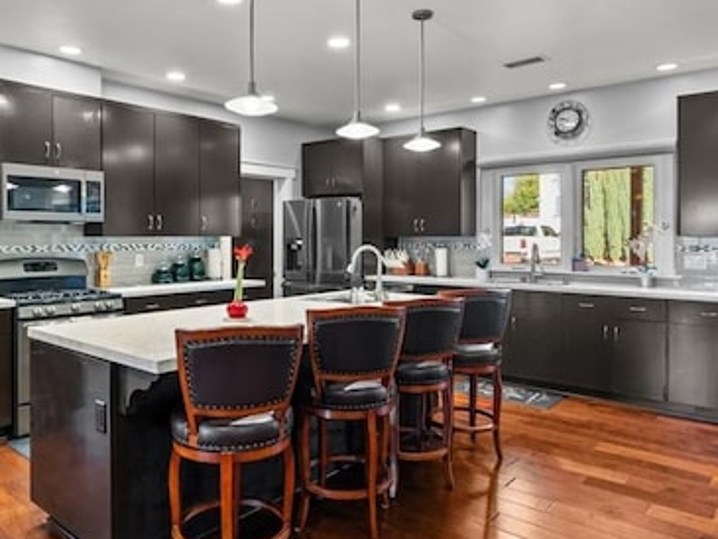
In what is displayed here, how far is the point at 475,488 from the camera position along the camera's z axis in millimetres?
3365

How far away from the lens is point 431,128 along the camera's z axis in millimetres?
6785

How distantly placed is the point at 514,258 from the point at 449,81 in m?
1.99

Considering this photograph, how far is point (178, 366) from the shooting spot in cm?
212

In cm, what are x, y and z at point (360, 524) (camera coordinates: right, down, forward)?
(0, 119, 293)

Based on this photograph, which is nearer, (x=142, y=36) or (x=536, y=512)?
(x=536, y=512)

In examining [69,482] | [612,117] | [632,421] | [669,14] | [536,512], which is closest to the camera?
[69,482]

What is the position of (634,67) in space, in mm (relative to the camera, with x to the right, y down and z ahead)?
(2192, -1627, 4994)

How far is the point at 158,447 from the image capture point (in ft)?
8.20

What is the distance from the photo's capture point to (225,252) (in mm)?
5879

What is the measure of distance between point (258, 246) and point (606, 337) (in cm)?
357

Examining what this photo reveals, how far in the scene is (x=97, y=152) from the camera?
4609 mm

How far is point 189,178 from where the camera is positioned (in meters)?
5.33

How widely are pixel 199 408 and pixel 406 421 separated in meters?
2.02

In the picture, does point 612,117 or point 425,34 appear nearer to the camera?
point 425,34

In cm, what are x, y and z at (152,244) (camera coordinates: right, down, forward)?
(-191, -23, 546)

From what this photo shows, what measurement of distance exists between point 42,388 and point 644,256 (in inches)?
193

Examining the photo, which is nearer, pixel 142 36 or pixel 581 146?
pixel 142 36

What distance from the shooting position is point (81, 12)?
349 centimetres

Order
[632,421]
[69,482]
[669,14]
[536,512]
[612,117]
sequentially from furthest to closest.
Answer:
[612,117]
[632,421]
[669,14]
[536,512]
[69,482]

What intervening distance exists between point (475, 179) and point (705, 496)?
379 cm

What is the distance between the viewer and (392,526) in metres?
2.92

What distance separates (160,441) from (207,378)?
0.62m
